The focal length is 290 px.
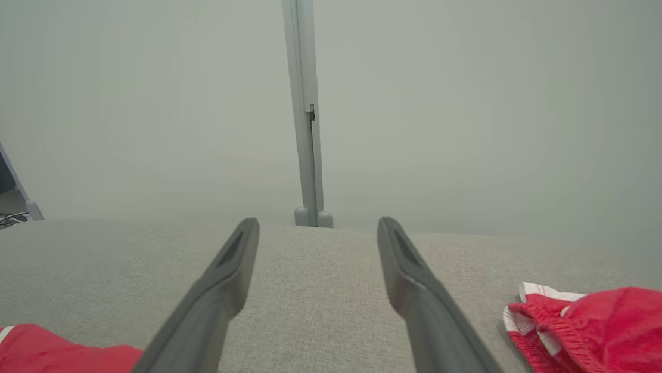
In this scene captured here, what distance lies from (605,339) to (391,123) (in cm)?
50.6

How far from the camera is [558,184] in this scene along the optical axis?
0.63 m

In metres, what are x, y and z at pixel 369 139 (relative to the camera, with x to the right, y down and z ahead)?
(0.082, -0.105, 0.665)

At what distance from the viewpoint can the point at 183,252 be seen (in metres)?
0.38

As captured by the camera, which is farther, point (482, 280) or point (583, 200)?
point (583, 200)

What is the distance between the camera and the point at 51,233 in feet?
1.52

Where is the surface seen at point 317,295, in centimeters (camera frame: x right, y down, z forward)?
(-1.5, 11.1, 29.6)

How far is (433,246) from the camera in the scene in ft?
1.27

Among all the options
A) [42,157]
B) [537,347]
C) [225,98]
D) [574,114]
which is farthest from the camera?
[42,157]

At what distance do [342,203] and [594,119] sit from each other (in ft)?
1.75

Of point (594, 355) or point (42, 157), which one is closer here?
point (594, 355)

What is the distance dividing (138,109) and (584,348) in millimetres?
925

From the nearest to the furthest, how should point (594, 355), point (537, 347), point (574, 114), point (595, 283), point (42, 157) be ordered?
1. point (594, 355)
2. point (537, 347)
3. point (595, 283)
4. point (574, 114)
5. point (42, 157)

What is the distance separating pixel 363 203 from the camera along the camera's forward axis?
728 mm

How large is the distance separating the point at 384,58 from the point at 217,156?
1.536ft

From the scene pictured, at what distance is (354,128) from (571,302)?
0.50 m

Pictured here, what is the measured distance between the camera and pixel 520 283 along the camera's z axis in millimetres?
311

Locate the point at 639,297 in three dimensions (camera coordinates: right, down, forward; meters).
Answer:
(0.251, 0.090, 0.236)

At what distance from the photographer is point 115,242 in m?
0.41

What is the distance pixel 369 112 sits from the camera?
64.3 cm

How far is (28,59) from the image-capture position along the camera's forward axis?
0.73 metres

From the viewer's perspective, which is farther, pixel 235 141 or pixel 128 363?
pixel 235 141

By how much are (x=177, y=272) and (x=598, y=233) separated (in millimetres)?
838
